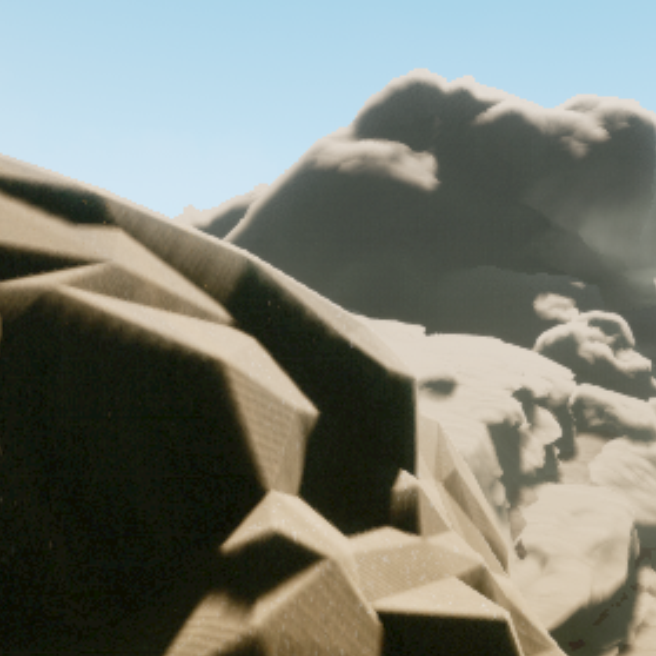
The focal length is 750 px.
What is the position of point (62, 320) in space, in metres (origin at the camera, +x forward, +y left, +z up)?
(2.70, 0.86, 0.00)

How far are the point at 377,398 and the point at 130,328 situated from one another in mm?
1276

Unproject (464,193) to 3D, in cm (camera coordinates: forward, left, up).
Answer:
(7493, -1384, 1298)

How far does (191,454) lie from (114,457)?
26cm

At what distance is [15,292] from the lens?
2.68 metres

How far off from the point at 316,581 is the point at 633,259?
79927mm

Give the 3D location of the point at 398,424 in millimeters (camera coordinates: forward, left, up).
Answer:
(3711, -364, -490)

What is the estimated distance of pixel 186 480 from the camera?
276cm

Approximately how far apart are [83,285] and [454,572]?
1883 millimetres

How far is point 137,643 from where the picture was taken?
2.39 meters

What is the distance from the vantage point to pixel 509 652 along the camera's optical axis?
2912 mm

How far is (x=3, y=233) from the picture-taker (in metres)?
2.81

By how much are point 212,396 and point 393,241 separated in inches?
2646

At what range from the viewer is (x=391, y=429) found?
12.0ft

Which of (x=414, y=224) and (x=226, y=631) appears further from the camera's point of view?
(x=414, y=224)

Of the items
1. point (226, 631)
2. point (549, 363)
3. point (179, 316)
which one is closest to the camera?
point (226, 631)

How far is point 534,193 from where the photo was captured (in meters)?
78.1

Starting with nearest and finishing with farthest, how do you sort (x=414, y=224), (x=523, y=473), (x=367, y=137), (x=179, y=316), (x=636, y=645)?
(x=179, y=316)
(x=636, y=645)
(x=523, y=473)
(x=414, y=224)
(x=367, y=137)

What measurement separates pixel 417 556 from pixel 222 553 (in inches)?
36.0

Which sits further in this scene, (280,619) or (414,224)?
(414,224)

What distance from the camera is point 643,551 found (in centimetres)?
3506

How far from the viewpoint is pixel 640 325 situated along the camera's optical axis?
66.2 metres

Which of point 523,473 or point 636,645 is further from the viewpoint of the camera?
point 523,473
